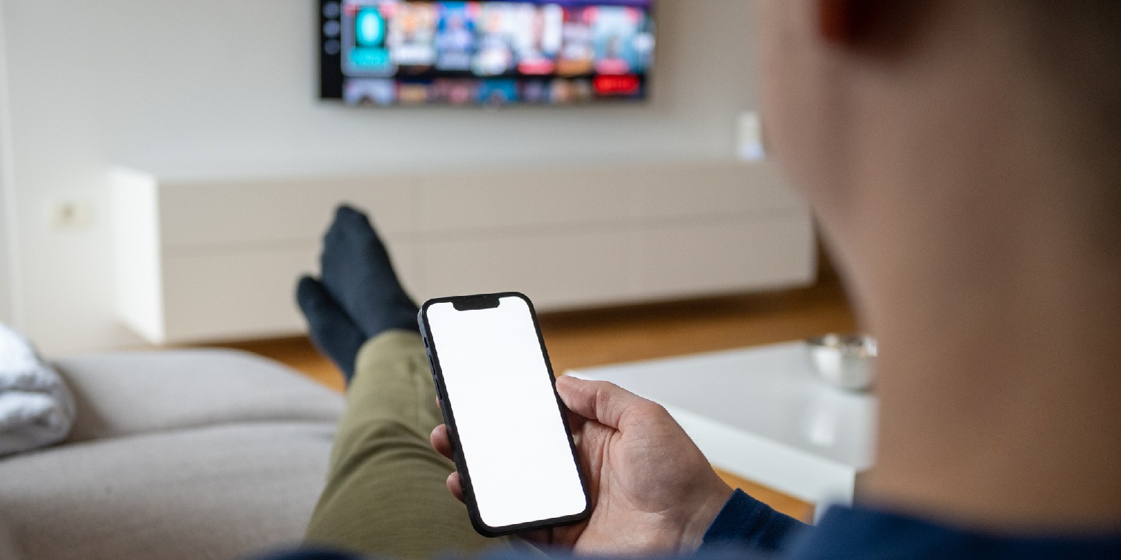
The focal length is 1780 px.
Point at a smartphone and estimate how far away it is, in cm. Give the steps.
Pixel: (502, 413)
Edges: (466, 297), (540, 527)
Apparent span = sqrt((540 - 466)**2 + (527 - 297)**2) = 242 px
True span ~ 15.1 cm
Distance = focal length * true span / apparent span = 1780 * 15.1 / 242 = 111.1 cm
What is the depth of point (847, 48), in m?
0.749
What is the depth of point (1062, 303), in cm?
73.5
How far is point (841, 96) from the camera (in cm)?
75.2
